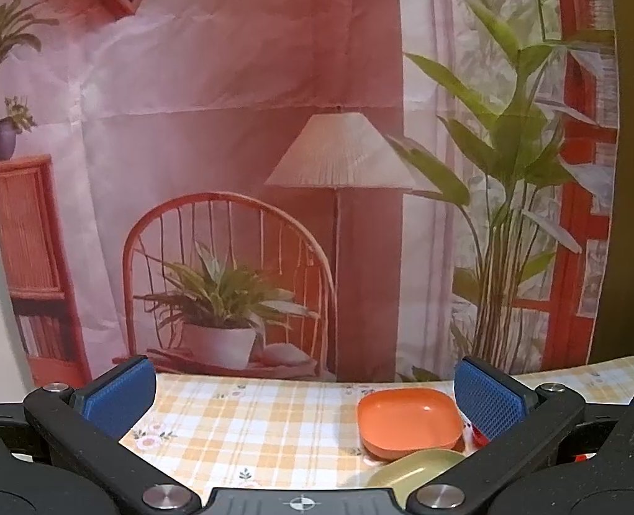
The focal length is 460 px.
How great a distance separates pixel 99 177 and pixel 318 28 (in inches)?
17.98

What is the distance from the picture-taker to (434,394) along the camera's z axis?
25.77 inches

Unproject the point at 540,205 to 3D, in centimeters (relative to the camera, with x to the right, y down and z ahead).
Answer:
(36.4, -8.3, 69.0)

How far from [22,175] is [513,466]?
0.952m

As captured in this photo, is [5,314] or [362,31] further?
[5,314]

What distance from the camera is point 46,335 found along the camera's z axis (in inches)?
35.15

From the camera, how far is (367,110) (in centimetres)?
68.0

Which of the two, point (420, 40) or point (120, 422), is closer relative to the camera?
point (120, 422)

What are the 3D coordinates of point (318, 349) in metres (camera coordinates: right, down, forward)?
(0.003, 0.166, 0.827)

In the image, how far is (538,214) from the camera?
69.6 cm

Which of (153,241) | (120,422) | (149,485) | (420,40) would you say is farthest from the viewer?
(153,241)

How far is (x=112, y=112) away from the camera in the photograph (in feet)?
2.350

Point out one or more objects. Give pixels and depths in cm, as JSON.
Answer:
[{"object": "orange plate", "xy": [407, 419], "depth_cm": 63.5}, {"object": "printed backdrop", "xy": [282, 110], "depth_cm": 69.3}, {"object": "green plate", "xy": [414, 469], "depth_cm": 52.0}]

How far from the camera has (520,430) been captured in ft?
0.257

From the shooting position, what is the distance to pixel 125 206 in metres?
0.772

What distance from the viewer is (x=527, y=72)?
628mm

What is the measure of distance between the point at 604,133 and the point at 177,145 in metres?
0.709

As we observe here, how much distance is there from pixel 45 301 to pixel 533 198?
95.7 cm
